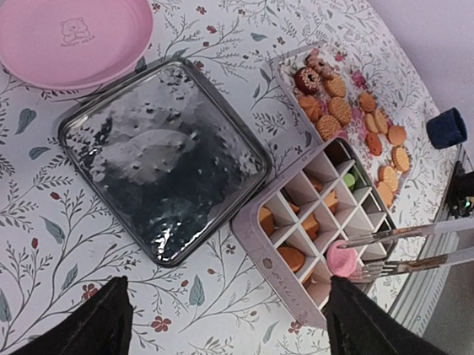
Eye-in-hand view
After a horizontal flip (left swapped with right), which half of the image would the pink cookie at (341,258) be in, right or left?
Left
A scanner reads this picture one horizontal line at a time, beginning with the bottom line. Which of the lid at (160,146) or the pink cookie does it reach first?
The pink cookie
Name the side of the pink cookie where the lid isn't, left or right.
Right
